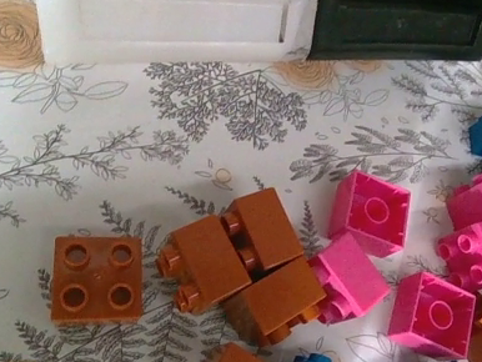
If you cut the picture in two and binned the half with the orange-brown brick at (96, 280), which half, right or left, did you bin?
left
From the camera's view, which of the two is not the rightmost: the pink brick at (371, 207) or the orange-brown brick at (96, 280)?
the orange-brown brick
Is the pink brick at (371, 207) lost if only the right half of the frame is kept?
no
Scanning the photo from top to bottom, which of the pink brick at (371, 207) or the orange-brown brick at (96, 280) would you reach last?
the orange-brown brick
